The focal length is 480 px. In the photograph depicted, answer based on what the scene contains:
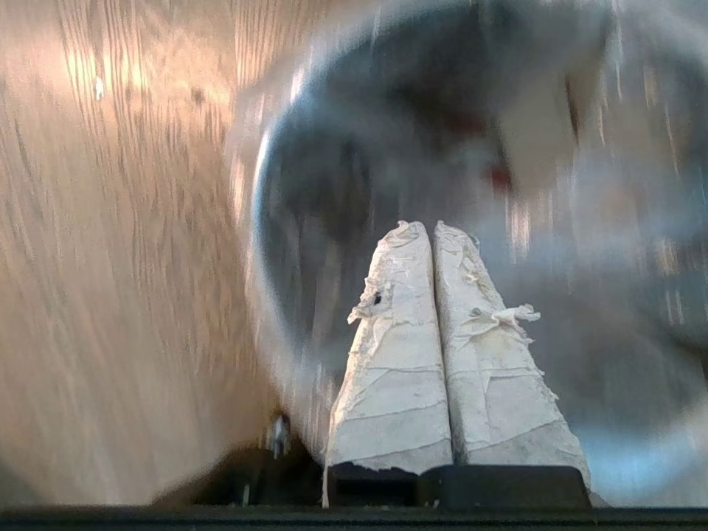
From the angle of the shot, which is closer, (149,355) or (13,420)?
(149,355)

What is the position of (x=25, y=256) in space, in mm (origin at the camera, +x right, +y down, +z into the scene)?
(-560, -16, 847)

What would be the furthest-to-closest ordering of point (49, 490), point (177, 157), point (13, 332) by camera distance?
point (49, 490) > point (13, 332) > point (177, 157)

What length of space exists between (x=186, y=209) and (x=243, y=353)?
0.22m

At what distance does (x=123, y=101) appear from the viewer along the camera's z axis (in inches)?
24.49

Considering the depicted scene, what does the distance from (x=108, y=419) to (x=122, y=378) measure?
139mm

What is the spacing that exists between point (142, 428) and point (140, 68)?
0.64 metres

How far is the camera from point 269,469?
20.00 inches

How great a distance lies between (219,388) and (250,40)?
0.51m

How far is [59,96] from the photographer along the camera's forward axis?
0.67 m

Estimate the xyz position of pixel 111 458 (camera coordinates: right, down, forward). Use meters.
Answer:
(-0.497, 0.397, 1.006)

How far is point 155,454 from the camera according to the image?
92.4 centimetres

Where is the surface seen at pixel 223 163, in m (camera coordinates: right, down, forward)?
(-0.158, -0.124, 0.591)

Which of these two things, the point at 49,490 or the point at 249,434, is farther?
the point at 49,490

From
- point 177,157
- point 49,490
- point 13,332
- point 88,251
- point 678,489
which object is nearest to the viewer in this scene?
point 678,489

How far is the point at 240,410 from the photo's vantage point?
2.496 ft

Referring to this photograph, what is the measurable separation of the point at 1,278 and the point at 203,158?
1.867 ft

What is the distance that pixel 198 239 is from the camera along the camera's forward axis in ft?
2.16

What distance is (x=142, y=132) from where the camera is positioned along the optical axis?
2.061 feet

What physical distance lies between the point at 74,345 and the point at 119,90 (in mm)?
506

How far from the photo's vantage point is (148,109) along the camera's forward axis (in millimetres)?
608

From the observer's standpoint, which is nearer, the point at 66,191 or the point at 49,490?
the point at 66,191

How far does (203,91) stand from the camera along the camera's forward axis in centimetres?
56.4
